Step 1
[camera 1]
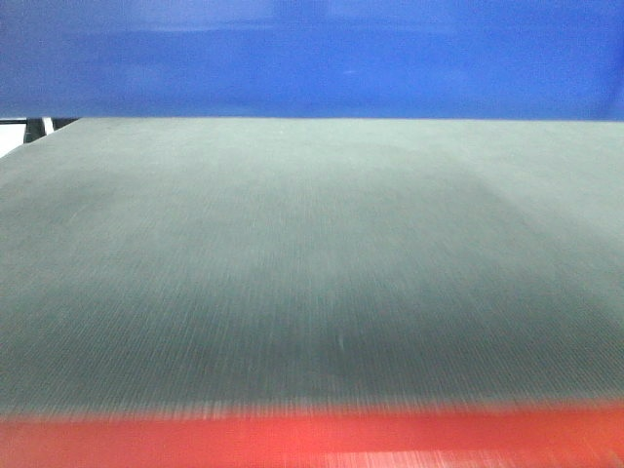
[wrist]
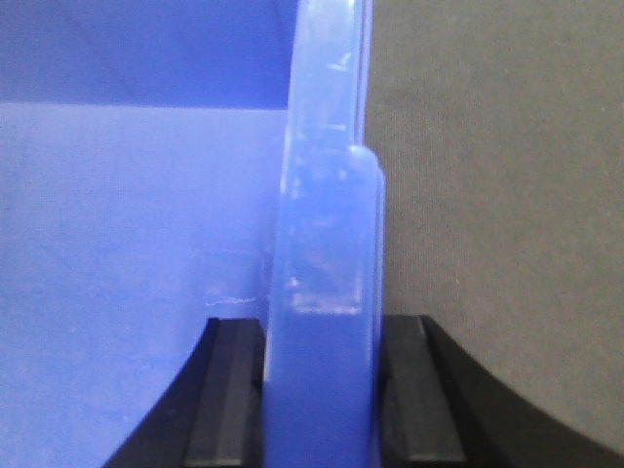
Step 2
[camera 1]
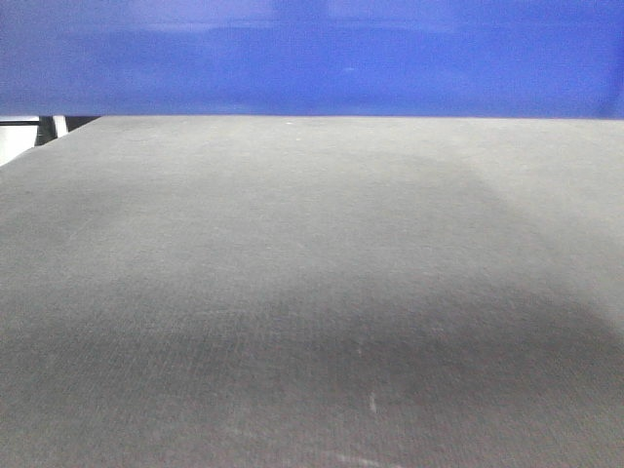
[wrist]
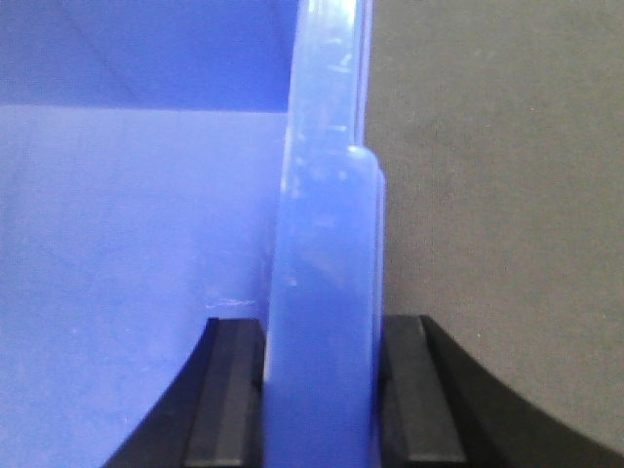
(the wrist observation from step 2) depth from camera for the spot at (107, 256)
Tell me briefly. Estimated at 287 mm.
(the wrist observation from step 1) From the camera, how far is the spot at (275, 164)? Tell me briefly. 295 mm from the camera.
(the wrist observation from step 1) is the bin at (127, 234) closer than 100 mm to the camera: no
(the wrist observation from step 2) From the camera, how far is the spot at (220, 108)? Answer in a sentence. It's about 308 mm away.
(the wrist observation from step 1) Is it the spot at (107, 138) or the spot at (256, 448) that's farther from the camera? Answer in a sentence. The spot at (107, 138) is the more distant one.
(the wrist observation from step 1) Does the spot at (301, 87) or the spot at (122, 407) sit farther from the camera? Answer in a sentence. The spot at (122, 407) is the more distant one.
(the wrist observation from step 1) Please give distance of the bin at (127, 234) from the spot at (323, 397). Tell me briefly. Approximately 221 mm.
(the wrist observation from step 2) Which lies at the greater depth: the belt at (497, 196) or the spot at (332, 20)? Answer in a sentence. The belt at (497, 196), it's more distant.
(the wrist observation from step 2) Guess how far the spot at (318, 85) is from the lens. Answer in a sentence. It's roughly 108 mm from the lens.
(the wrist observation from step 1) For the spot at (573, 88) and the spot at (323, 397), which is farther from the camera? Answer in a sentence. The farther one is the spot at (573, 88).
